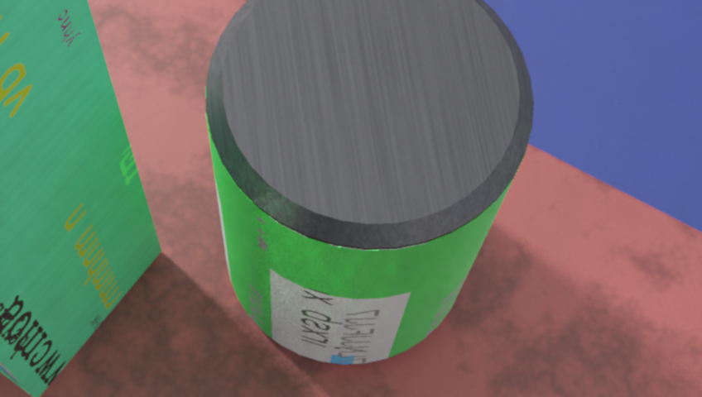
range to the spot at pixel (153, 343) (cm) = 33.6
the can at (361, 163) distance from viewpoint (cm) = 24.1
depth excess of the spot at pixel (678, 70) over the spot at pixel (217, 162) (cm) = 104.6
depth of the spot at pixel (291, 114) (cm) = 24.5
camera depth of the spot at pixel (80, 219) (cm) = 27.5
which nearer the spot at pixel (51, 204) or the spot at pixel (641, 323) = spot at pixel (51, 204)
